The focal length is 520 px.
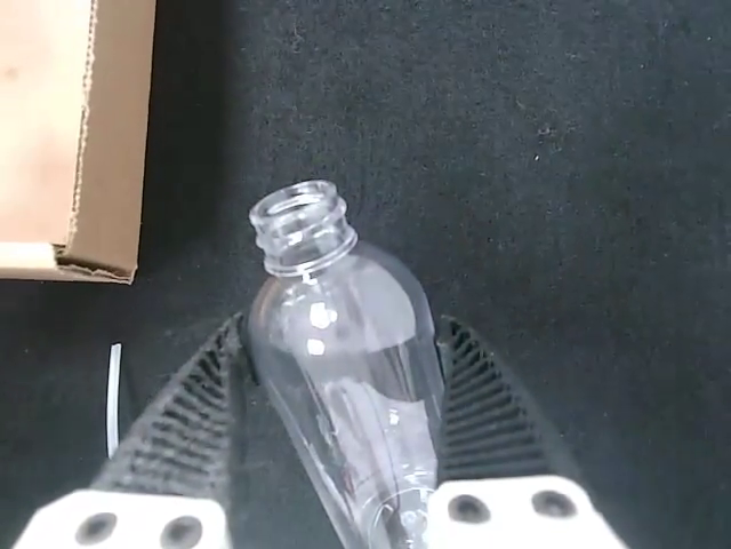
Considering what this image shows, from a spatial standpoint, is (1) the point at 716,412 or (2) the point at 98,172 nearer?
(2) the point at 98,172

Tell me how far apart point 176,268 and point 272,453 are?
0.073m

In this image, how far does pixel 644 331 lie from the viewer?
0.602 feet

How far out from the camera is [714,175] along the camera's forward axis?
189 millimetres

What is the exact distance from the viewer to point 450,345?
12.4 centimetres

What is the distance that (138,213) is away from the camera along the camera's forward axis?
17.7 cm

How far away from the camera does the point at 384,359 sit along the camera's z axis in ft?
0.453

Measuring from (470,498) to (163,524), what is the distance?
1.82 inches

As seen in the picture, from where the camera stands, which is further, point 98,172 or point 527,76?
point 527,76

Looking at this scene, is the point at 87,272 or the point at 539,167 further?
the point at 539,167

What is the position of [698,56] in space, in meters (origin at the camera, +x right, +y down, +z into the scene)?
(0.127, -0.079, 0.194)

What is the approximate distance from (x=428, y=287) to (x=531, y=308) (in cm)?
3.7

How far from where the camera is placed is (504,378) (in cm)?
11.1

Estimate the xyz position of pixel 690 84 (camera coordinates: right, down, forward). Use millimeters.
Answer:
(123, -68, 193)

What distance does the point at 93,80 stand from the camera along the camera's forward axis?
0.142 meters

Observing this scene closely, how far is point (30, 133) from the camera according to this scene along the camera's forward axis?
0.193 meters

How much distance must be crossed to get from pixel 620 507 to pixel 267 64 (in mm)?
201
